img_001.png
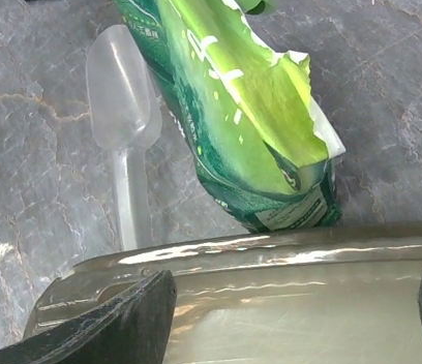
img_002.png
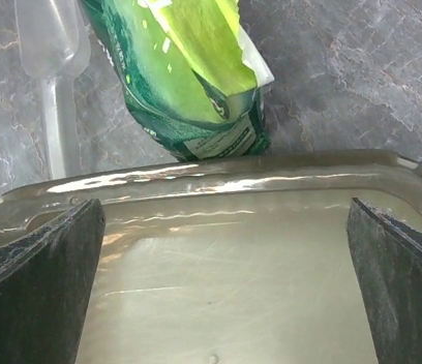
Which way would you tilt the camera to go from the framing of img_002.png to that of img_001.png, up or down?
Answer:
up
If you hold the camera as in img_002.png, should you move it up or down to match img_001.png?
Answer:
up
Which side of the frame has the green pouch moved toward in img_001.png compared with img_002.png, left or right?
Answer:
right
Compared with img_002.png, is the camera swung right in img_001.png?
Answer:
no
